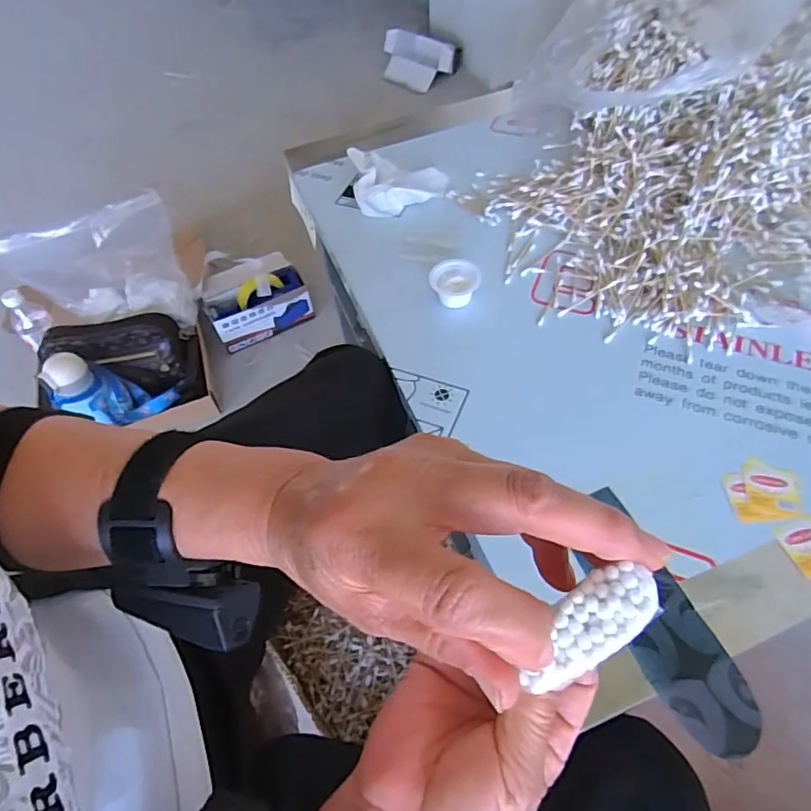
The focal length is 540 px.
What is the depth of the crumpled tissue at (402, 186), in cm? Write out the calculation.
Opposite edges: (346, 154), (449, 182)
Actual span ~ 13.9 cm
Span in the image = sqrt((449 - 346)**2 + (182 - 154)**2) = 107 px
Distance from the camera = focal length * actual span / span in the image = 540 * 13.9 / 107 = 70.1 cm
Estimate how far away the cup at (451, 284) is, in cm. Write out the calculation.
Opposite edges: (428, 281), (481, 281)
Actual span ~ 5.7 cm
Span in the image = 481 - 428 = 53 px
Distance from the camera = focal length * actual span / span in the image = 540 * 5.7 / 53 = 58.1 cm
